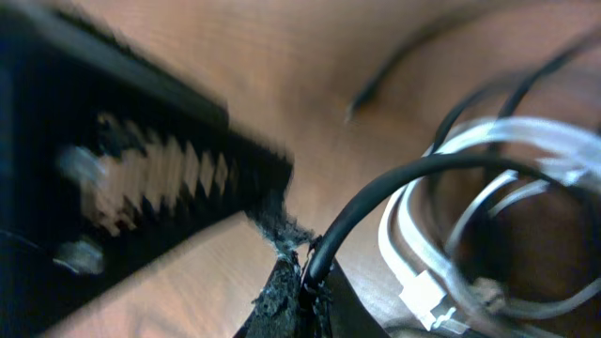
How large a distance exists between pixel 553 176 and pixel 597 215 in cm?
2.1

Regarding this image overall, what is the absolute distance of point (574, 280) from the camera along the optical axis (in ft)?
0.396

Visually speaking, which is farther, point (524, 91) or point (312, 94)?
point (312, 94)

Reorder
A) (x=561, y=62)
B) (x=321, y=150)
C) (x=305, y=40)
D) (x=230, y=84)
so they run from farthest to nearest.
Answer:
(x=230, y=84)
(x=305, y=40)
(x=321, y=150)
(x=561, y=62)

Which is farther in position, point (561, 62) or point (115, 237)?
point (561, 62)

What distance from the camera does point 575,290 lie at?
120 mm

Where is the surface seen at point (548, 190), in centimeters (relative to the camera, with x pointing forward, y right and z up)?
(13.3, 11.1, -1.0)

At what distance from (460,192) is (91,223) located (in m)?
0.153

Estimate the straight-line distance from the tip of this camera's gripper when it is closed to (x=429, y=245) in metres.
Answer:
0.088

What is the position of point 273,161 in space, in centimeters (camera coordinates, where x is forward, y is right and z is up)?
(9.8, -0.8, 0.2)

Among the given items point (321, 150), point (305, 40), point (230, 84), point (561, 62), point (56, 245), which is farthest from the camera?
point (230, 84)

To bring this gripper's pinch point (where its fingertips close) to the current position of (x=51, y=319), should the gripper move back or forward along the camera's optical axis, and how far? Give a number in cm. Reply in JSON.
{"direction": "back", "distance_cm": 3.0}

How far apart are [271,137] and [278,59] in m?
0.071

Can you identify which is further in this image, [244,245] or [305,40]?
[305,40]

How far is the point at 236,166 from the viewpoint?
90 mm

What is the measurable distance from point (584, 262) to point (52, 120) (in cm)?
17.7

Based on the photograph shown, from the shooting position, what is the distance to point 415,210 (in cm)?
16.1

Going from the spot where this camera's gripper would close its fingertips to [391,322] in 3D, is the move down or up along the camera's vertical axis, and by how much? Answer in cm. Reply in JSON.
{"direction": "down", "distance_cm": 4.3}

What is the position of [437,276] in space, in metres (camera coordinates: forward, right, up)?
(0.147, 0.068, -0.053)

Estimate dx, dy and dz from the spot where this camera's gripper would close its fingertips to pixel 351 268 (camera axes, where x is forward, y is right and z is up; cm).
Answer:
(7.5, 3.0, -2.1)

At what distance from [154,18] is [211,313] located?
39.9cm

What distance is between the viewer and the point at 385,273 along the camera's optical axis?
160 millimetres

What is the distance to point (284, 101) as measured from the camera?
0.778 ft

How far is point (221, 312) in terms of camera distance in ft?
0.686

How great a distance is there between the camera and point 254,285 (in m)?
0.201

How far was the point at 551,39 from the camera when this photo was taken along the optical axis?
5.91 inches
